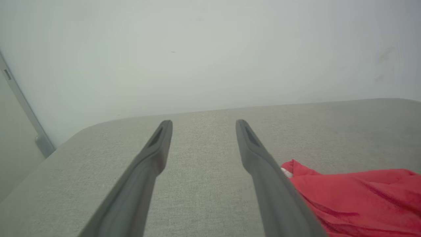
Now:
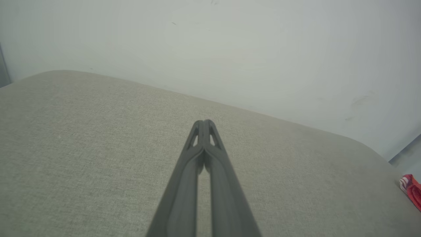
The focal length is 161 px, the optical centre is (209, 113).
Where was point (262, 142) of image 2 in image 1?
[289, 134]
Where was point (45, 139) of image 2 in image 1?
[92, 191]
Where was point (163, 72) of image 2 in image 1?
[176, 97]
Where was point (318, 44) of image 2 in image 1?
[315, 16]
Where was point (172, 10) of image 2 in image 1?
[165, 40]
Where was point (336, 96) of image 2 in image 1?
[356, 60]
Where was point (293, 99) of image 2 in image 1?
[310, 78]
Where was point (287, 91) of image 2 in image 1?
[301, 73]
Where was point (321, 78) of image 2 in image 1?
[332, 48]
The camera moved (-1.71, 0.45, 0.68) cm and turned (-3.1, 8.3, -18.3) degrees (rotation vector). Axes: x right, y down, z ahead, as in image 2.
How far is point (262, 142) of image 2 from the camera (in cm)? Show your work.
Match in image 1: (289, 134)
Lens distortion: small
With the camera's turn undone = (289, 134) rotated by (3.1, -8.3, 18.3) degrees = (253, 143)
Shift in x = 253 − 262 = -9 px, too small to triangulate
Depth by eye ≈ 35.1 cm
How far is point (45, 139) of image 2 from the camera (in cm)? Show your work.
Match in image 1: (92, 191)
Lens distortion: too large to triangulate
Depth by eye ≈ 21.3 cm
